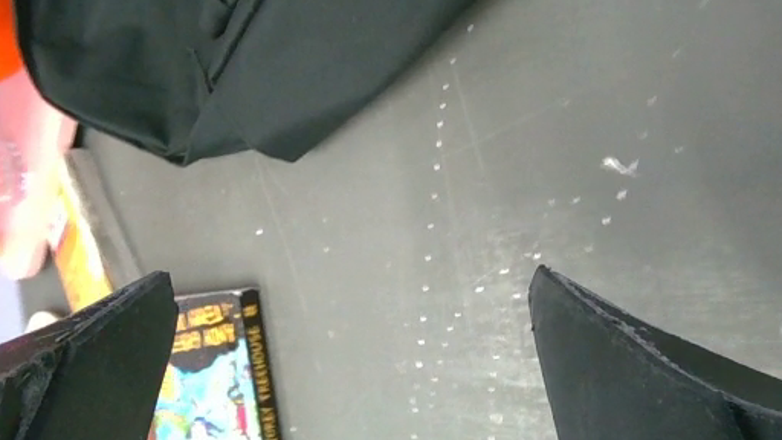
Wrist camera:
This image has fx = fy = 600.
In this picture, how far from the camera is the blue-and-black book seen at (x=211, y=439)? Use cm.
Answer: 40.5
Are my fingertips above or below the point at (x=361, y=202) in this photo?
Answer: below
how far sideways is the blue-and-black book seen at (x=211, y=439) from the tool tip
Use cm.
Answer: 10.4 to the left
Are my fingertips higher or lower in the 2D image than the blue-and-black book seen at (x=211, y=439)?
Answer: higher
